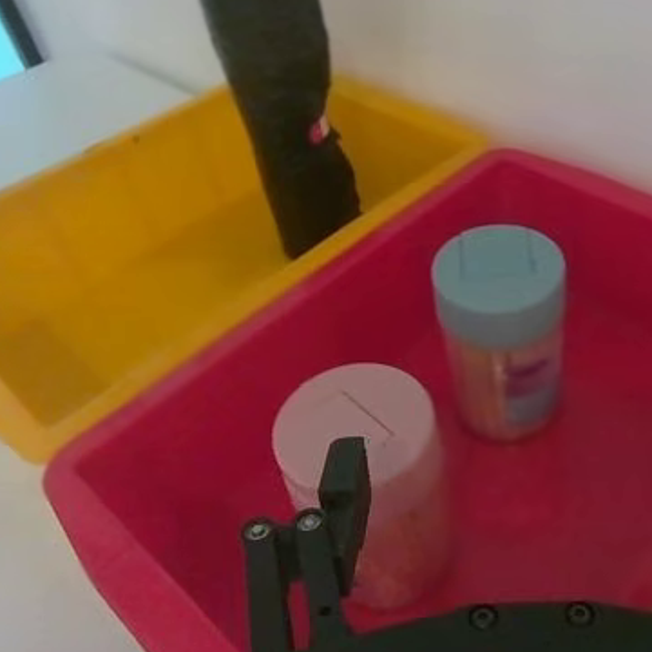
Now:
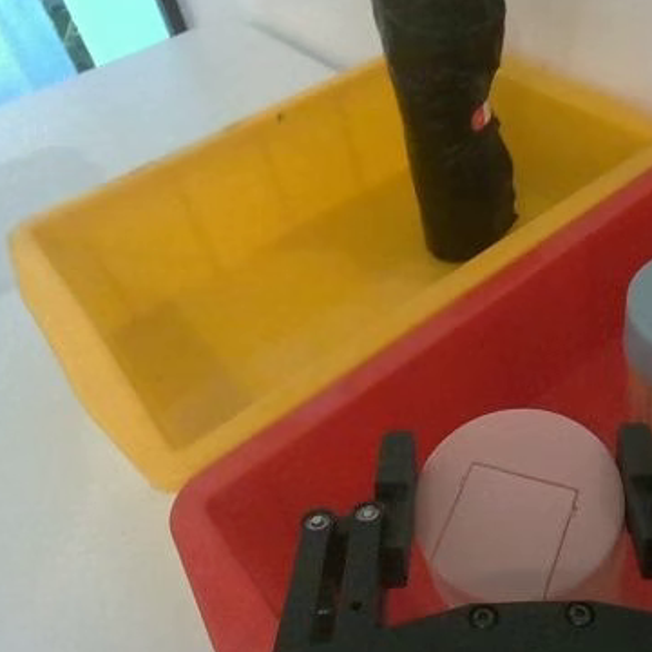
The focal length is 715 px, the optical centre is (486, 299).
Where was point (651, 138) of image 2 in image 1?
[466, 142]
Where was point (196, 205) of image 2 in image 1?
[58, 224]
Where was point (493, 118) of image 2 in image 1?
[332, 132]
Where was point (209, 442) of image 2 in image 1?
[78, 417]
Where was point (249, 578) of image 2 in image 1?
[118, 518]
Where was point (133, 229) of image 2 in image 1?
out of view
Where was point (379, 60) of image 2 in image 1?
[224, 85]
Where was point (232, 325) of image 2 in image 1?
[101, 333]
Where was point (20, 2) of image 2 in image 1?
out of view
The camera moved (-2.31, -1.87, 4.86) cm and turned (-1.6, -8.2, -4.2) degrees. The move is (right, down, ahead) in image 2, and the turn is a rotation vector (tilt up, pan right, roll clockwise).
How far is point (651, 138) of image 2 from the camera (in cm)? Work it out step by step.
Same point in image 1: (466, 142)
Lens distortion: small
Without the rotation = (466, 142) rotated by (1.6, 8.2, 4.2) degrees = (581, 122)
Parallax in x = 581 − 651 = -70 px
Pixels from centre = 581 − 486 = 95 px
Depth = (focal length × move right − pixels from centre × move ahead) ÷ parallax = (715 × (-2.31) − 95 × 4.86) ÷ (-70) = (-1651.65 − 461.7) ÷ (-70) = -2113.35 ÷ (-70) = 30.2 cm
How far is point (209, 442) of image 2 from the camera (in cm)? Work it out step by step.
Same point in image 1: (78, 417)
Lens distortion: small
Without the rotation = (78, 417) rotated by (1.6, 8.2, 4.2) degrees = (199, 365)
Parallax in y = 365 − 442 = -77 px
Pixels from centre = 365 − 299 = 66 px
Depth = (focal length × move down − pixels from centre × move ahead) ÷ parallax = (715 × (-1.87) − 66 × 4.86) ÷ (-77) = (-1337.05 − 320.76) ÷ (-77) = -1657.81 ÷ (-77) = 21.5 cm
